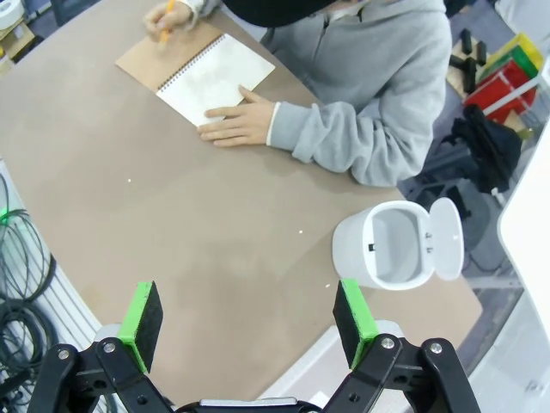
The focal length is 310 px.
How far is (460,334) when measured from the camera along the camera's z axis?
581 mm

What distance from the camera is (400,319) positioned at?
56.2cm

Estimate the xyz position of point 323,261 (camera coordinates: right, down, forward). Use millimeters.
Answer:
(87, 88, 558)

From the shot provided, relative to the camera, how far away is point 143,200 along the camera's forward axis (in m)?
0.525

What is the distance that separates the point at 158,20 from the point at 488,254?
2064 millimetres

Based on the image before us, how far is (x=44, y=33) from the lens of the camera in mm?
1405

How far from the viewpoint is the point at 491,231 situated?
169.5cm

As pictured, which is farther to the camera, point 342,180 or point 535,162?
point 535,162

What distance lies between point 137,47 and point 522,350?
2137mm

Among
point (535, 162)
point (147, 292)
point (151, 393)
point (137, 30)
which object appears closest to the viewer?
point (151, 393)

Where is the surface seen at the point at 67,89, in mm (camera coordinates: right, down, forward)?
(-449, -268, 532)

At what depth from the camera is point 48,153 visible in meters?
0.506

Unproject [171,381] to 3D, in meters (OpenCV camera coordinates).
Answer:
(-0.185, 0.298, 0.479)

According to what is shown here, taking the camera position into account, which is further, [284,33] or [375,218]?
[284,33]

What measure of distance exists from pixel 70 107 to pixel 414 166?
27.84 inches

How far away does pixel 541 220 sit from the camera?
685 mm

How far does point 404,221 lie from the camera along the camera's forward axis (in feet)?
1.653

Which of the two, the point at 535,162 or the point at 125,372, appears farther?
the point at 535,162

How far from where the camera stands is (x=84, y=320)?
0.590m

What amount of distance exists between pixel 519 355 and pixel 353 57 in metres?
1.774

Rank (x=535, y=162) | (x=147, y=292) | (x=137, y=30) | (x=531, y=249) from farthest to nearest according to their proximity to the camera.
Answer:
(x=535, y=162)
(x=531, y=249)
(x=137, y=30)
(x=147, y=292)

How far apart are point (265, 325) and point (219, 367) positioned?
112 mm

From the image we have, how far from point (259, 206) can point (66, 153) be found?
1.313ft
